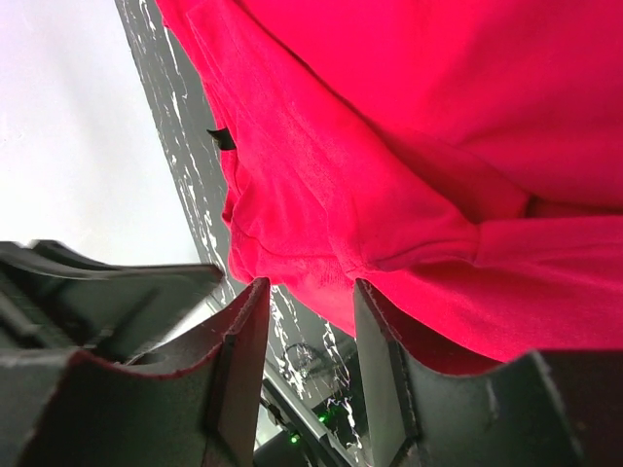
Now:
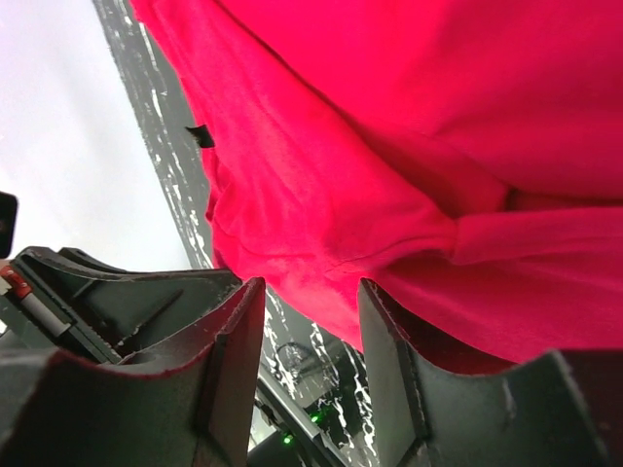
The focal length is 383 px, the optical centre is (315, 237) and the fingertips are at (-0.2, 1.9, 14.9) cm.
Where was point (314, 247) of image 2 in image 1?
[336, 249]
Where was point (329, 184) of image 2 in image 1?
[353, 188]
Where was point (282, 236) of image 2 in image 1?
[303, 238]
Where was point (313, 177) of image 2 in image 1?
[337, 181]
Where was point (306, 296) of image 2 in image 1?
[324, 296]
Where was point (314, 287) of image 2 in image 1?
[333, 287]
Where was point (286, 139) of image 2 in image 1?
[312, 145]
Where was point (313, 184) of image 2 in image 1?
[337, 188]
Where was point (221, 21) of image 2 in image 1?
[251, 31]
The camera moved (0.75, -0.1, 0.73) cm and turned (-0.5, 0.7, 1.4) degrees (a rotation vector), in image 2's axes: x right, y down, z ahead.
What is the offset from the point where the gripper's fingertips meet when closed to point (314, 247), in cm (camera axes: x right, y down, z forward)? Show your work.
Same point in image 1: (336, 249)
Lens distortion: small
With the camera's turn undone = (336, 249) rotated by (0.5, -0.7, -1.4) degrees = (332, 245)
Shift in x = 332 - 314 = 18 px
Pixels from centre = 332 - 315 = 17 px
Depth = (focal length * move right - pixels from centre * move ahead) / shift = (383 * 0.75 - 17 * 0.73) / 18 = (287.25 - 12.41) / 18 = 274.84 / 18 = 15.3 cm
Right of the camera = (x - centre x) * depth / focal length = (314 - 315) * 15.3 / 383 = 0.0 cm
Down from the camera = (y - centre y) * depth / focal length = (247 - 237) * 15.3 / 383 = 0.4 cm
From the fingertips = (right, down, depth) - fingertips = (0.0, 0.4, 15.3) - (-0.2, 1.9, 14.9) = (0.2, -1.5, 0.4) cm
Between the fingers? maybe
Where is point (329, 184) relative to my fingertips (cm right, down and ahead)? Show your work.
Same point in image 1: (353, 188)
Lens distortion: small
With the camera's turn undone = (353, 188) rotated by (0.5, -0.7, -1.4) degrees = (347, 184)
Shift in x = 347 - 329 = 18 px
Pixels from centre = 347 - 315 = 32 px
Depth = (focal length * move right - pixels from centre * move ahead) / shift = (383 * 0.75 - 32 * 0.73) / 18 = (287.25 - 23.36) / 18 = 263.89 / 18 = 14.7 cm
Right of the camera = (x - centre x) * depth / focal length = (329 - 315) * 14.7 / 383 = 0.5 cm
Down from the camera = (y - centre y) * depth / focal length = (184 - 237) * 14.7 / 383 = -2.0 cm
From the fingertips = (right, down, depth) - fingertips = (0.5, -2.0, 14.7) - (-0.2, 1.9, 14.9) = (0.7, -3.9, -0.2) cm
Between the fingers? no
